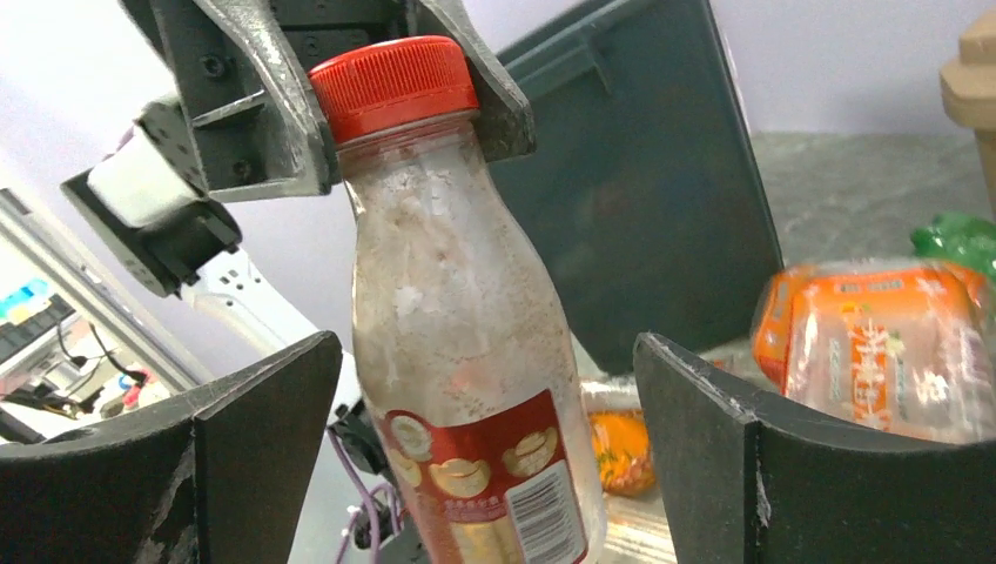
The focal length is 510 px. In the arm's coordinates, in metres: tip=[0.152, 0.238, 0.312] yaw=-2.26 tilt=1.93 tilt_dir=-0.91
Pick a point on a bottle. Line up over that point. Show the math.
Bottle: pixel (462, 335)
Where the gripper would land: (487, 343)
Offset right in the picture ~ 0.006 m, after correcting for the viewing angle (in raw pixels, the point is left of the landing spot)
Offset up in the picture ~ -0.028 m
Picture right, in the arm's axes = (cos(yaw), sin(yaw)) = (cos(-2.26), sin(-2.26)) = (-0.636, -0.772)
Picture up, in the arm's axes = (-sin(yaw), cos(yaw)) = (0.772, -0.636)
Move = offset right * picture right + offset up * picture up = 0.006 * (-0.636, -0.772) + (-0.028) * (0.772, -0.636) = (-0.025, 0.013) m
Goal = tip + move = (0.152, 0.238) + (-0.025, 0.013) = (0.127, 0.251) m
Distance to move = sqrt((-0.025)**2 + 0.013**2) = 0.028 m
Lined up before the move (within 0.02 m)? 0.028 >= 0.02, so no
